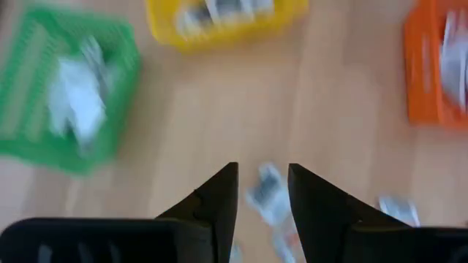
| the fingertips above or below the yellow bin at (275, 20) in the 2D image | below |
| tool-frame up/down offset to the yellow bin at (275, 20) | 0.081m up |
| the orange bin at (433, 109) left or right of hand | right |
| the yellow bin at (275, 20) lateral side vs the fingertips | right |
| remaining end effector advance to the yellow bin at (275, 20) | 0.161m |
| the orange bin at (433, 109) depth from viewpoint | 0.225m |
